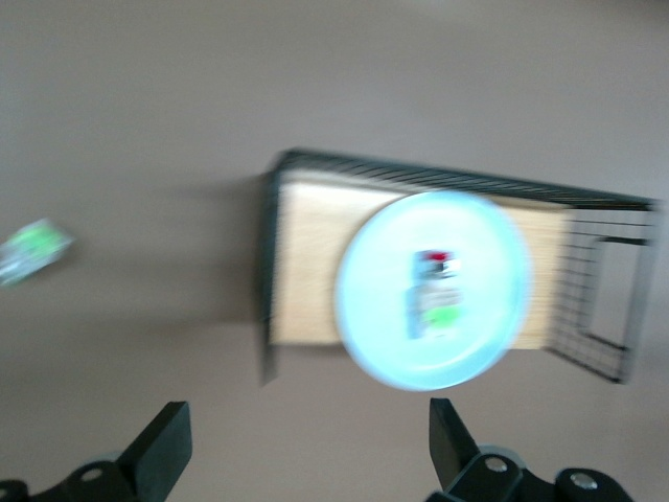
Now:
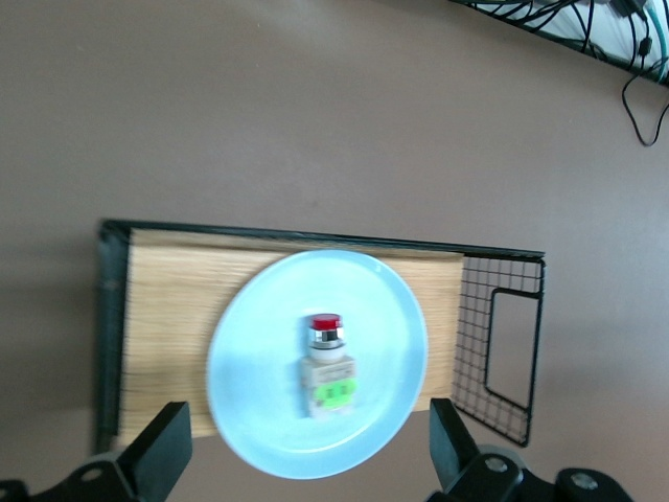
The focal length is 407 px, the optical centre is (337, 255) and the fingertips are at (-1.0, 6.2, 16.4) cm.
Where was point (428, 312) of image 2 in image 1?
[530, 258]
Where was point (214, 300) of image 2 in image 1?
[344, 230]
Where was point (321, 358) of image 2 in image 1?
[432, 286]
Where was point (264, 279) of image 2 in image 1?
[387, 214]
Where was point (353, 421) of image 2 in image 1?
[455, 347]
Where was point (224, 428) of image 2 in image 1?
[346, 337]
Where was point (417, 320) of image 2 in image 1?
[520, 264]
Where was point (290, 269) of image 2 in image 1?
[409, 207]
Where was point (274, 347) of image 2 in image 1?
[391, 275]
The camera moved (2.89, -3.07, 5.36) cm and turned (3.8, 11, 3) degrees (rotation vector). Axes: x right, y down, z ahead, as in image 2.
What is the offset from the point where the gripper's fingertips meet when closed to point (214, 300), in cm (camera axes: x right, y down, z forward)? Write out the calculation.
Match in image 1: (344, 230)
Lens distortion: small
With the camera's turn undone = (344, 230) rotated by (-3.8, -11, -3) degrees = (265, 259)
Shift in x = 265 - 214 = 51 px
Pixels from centre = 265 - 337 = -72 px
Depth = (focal length × move right - pixels from centre × move ahead) / shift = (407 × 2.89 - (-72) × 5.36) / 51 = (1176.23 - (-385.92)) / 51 = 1562.15 / 51 = 30.6 cm
Right of the camera = (x - centre x) × depth / focal length = (214 - 337) × 30.6 / 407 = -9.2 cm
Down from the camera = (y - centre y) × depth / focal length = (300 - 255) × 30.6 / 407 = 3.4 cm
From the fingertips = (right, down, depth) - fingertips = (-9.2, 3.4, 30.6) - (-1.0, 6.2, 16.4) = (-8.2, -2.8, 14.2) cm
Between the fingers? no
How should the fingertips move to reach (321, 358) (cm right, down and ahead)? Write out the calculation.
Match in image 1: (432, 286)
Lens distortion: small
With the camera's turn undone = (432, 286) rotated by (-3.8, -11, -3) degrees = (355, 309)
Shift in y = 309 - 358 = -49 px
Pixels from centre = 309 - 255 = 54 px
Depth = (focal length × move down - pixels from centre × move ahead) / shift = (407 × (-3.07) - 54 × 5.36) / (-49) = (-1249.49 - 289.44) / (-49) = -1538.93 / (-49) = 31.4 cm
Right of the camera = (x - centre x) × depth / focal length = (321 - 337) × 31.4 / 407 = -1.2 cm
Down from the camera = (y - centre y) × depth / focal length = (358 - 255) × 31.4 / 407 = 7.9 cm
From the fingertips = (right, down, depth) - fingertips = (-1.2, 7.9, 31.4) - (-1.0, 6.2, 16.4) = (-0.2, 1.7, 15.0) cm
Between the fingers? no
